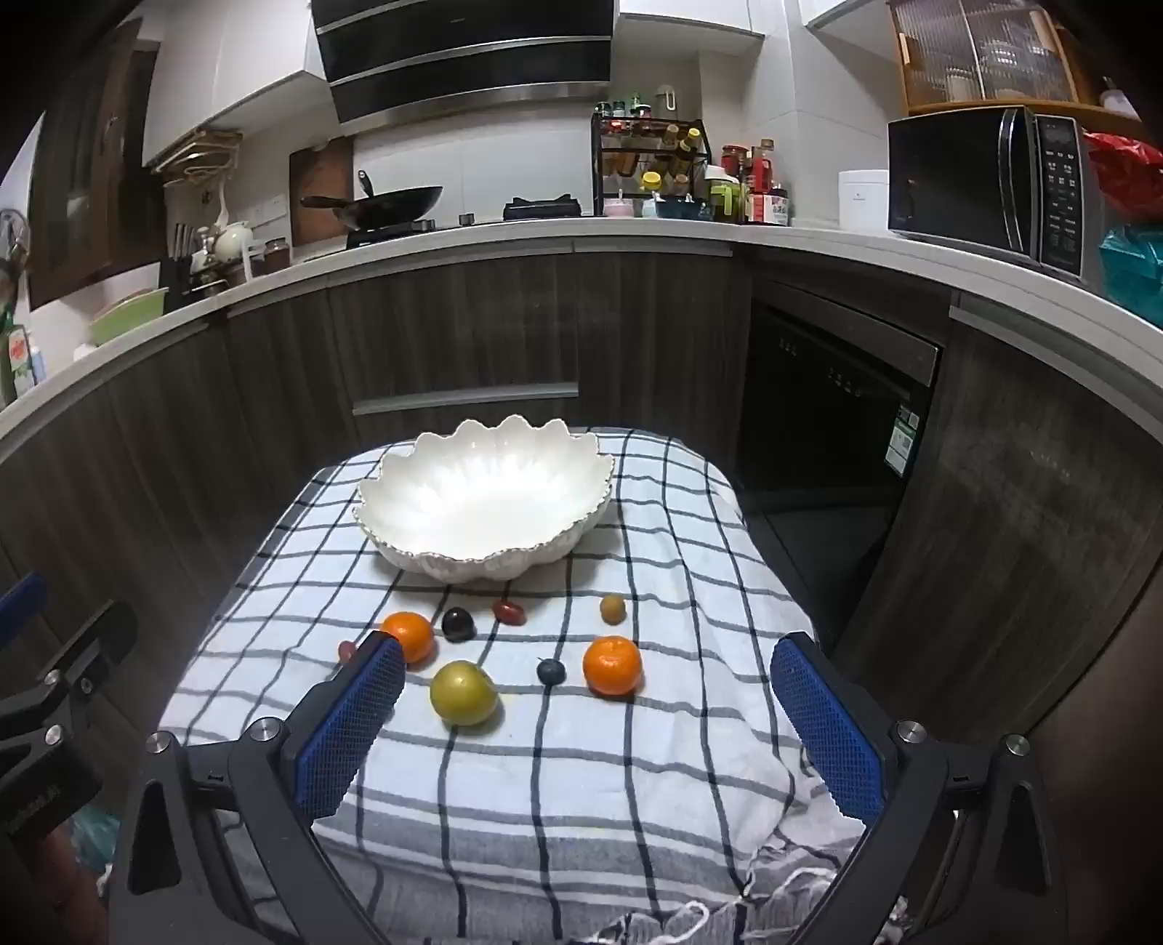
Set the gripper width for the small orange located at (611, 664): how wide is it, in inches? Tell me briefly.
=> The small orange located at (611, 664) measures 1.6 inches across.
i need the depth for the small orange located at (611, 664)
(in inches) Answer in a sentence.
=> The distance between the lens and the small orange located at (611, 664) is 11.7 inches.
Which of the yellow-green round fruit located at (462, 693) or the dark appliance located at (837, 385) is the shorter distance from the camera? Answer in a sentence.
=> Comparing the yellow-green round fruit located at (462, 693) with the dark appliance located at (837, 385), the nearer to the camera is the yellow-green round fruit.
